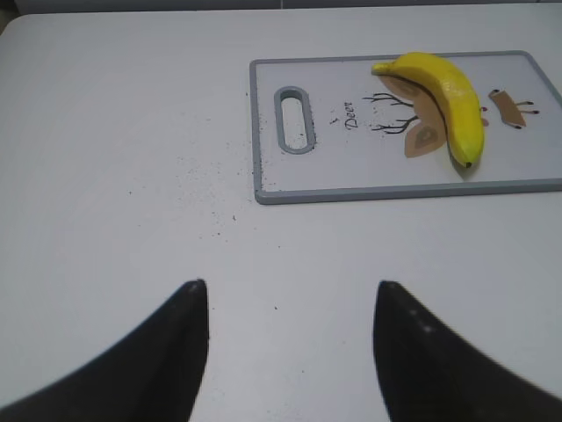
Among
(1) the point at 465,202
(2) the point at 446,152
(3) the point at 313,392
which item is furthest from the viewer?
(2) the point at 446,152

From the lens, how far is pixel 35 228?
1.357 ft

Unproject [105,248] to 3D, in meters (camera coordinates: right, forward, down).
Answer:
(-0.162, 0.397, 0.045)

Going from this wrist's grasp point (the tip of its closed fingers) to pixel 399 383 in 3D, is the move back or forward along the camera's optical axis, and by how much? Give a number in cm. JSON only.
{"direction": "back", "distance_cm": 2.2}

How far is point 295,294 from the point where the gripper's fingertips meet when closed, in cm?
25.0

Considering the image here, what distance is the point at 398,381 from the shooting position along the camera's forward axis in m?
0.098

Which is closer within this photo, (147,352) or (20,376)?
(147,352)

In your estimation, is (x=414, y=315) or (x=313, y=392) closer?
(x=414, y=315)

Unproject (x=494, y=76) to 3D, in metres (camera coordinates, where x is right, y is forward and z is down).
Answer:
(0.259, 0.531, -0.150)

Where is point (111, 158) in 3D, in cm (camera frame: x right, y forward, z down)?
(-18.4, 46.7, -4.3)

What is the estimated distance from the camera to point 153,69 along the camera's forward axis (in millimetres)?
564

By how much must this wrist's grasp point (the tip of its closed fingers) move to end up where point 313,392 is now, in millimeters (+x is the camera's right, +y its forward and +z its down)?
(20, 197, 109)

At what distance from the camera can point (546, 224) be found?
0.401 metres

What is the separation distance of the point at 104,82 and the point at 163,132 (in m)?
0.129

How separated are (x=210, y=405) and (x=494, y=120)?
1.343ft

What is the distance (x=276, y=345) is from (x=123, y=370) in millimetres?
277

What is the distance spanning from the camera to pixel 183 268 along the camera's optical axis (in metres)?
0.383

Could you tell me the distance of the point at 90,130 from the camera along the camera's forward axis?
495 mm

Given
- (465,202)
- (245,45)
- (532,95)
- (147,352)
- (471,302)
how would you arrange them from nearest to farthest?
(147,352) < (471,302) < (465,202) < (532,95) < (245,45)

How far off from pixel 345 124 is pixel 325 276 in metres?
0.192

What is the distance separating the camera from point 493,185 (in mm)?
422

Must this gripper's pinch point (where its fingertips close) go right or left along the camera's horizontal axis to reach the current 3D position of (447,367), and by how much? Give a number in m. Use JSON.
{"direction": "right", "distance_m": 0.027}

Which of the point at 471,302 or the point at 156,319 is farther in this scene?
the point at 471,302

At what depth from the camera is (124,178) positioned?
1.475 feet

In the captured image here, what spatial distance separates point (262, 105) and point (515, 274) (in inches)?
12.46

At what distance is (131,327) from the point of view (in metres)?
0.351

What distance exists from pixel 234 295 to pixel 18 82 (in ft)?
1.378
